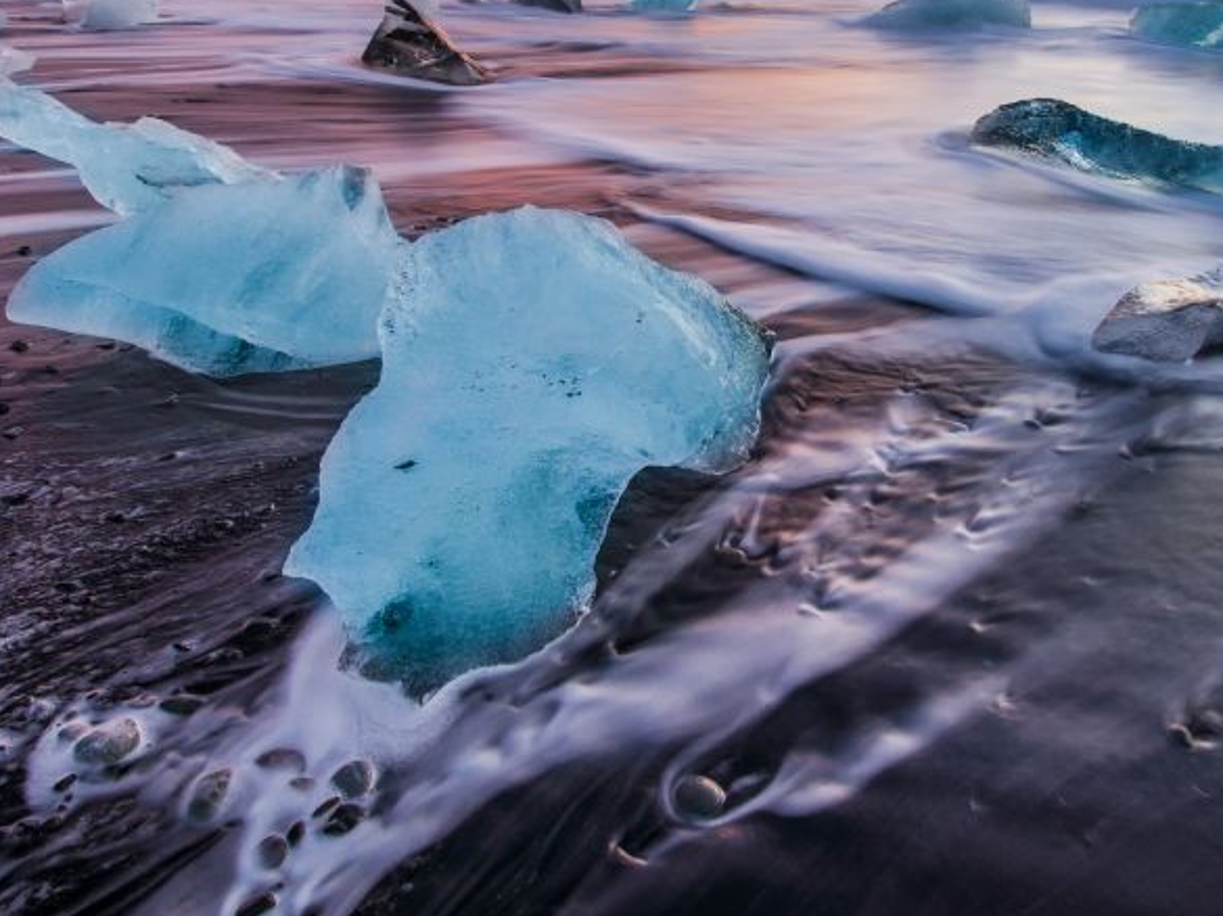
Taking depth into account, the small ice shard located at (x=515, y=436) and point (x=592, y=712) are 0.34 m apart.
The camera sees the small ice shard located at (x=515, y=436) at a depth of 1.58 m.
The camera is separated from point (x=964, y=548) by 1.65 m.
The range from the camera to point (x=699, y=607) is 1.56 m.
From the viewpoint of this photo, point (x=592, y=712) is 1.43 m away.
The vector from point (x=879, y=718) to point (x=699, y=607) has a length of 0.26 m.
